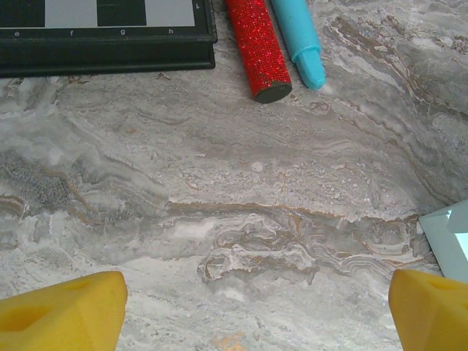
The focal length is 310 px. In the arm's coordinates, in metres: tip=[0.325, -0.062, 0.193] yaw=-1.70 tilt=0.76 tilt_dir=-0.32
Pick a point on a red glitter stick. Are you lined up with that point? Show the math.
Red glitter stick: pixel (256, 41)
Going straight down, the gripper lands at: (221, 274)
Gap right in the picture ≈ 0.024 m
Gap up in the picture ≈ 0.207 m
Picture right, in the arm's axes = (cos(yaw), sin(yaw)) = (cos(-1.70), sin(-1.70)) = (-0.129, -0.992)
Picture up, in the arm's axes = (-sin(yaw), cos(yaw)) = (0.992, -0.129)
Move = gap right · picture right + gap up · picture up = 0.024 · (-0.129, -0.992) + 0.207 · (0.992, -0.129) = (0.202, -0.051) m
Target = tip + move = (0.325, -0.062) + (0.202, -0.051) = (0.527, -0.113) m
Distance to move = √(0.202² + (-0.051)²) = 0.208 m
Lined up (within 0.02 m)? 0.208 ≥ 0.02, so no
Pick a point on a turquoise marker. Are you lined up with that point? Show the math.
Turquoise marker: pixel (299, 37)
Going straight down, the gripper lands at: (221, 274)
Gap right in the picture ≈ 0.068 m
Gap up in the picture ≈ 0.224 m
Picture right, in the arm's axes = (cos(yaw), sin(yaw)) = (cos(-1.70), sin(-1.70)) = (-0.129, -0.992)
Picture up, in the arm's axes = (-sin(yaw), cos(yaw)) = (0.992, -0.129)
Move = gap right · picture right + gap up · picture up = 0.068 · (-0.129, -0.992) + 0.224 · (0.992, -0.129) = (0.213, -0.096) m
Target = tip + move = (0.325, -0.062) + (0.213, -0.096) = (0.538, -0.158) m
Distance to move = √(0.213² + (-0.096)²) = 0.234 m
Lined up (within 0.02 m)? 0.234 ≥ 0.02, so no
